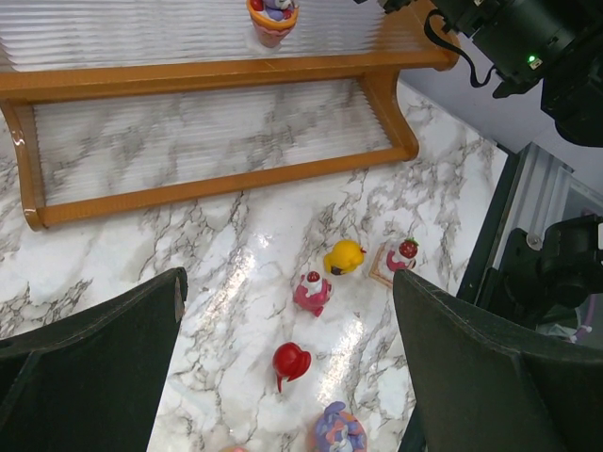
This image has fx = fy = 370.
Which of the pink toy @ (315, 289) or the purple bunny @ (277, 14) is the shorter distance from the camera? Looks like the purple bunny.
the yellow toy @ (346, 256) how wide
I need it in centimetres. That'd be about 3.4 cm.
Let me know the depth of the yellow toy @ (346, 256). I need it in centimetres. The depth is 42.3 cm.
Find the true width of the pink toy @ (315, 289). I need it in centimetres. That'd be about 3.6 cm.
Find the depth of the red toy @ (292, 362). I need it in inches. 14.3 in or so.
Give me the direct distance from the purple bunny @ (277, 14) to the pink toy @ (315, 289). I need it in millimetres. Approximately 265 mm.
